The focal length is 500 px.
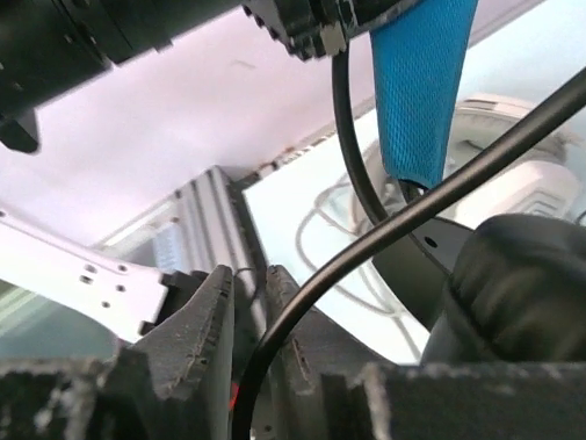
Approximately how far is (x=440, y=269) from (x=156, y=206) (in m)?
0.673

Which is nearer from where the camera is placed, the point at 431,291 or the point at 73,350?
the point at 431,291

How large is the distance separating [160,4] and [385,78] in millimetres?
81

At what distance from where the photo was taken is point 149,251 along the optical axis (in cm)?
72.5

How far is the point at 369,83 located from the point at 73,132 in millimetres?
416

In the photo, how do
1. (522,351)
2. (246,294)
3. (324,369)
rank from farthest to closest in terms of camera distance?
1. (246,294)
2. (522,351)
3. (324,369)

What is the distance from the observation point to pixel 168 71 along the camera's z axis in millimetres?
626

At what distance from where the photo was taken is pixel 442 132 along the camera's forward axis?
18.3 centimetres

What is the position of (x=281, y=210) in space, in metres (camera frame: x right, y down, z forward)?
(-0.017, -0.012, 0.645)

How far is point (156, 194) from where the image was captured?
2.489ft

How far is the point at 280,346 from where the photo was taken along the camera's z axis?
0.302 feet

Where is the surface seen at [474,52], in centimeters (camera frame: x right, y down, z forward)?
(22.4, -20.8, 63.9)

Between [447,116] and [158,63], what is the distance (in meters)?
0.511

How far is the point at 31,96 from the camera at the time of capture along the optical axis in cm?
15.5

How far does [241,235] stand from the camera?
2.151 feet

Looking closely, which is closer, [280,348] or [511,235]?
[280,348]

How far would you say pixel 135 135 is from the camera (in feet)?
2.217

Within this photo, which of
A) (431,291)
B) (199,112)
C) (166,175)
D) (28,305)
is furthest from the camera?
(28,305)

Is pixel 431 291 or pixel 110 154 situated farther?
pixel 110 154

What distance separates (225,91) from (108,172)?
0.209 metres

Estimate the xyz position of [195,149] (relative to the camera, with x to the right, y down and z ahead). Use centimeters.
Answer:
(-14.4, -10.4, 72.2)

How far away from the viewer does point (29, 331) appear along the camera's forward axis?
2.493 feet

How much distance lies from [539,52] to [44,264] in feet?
1.873
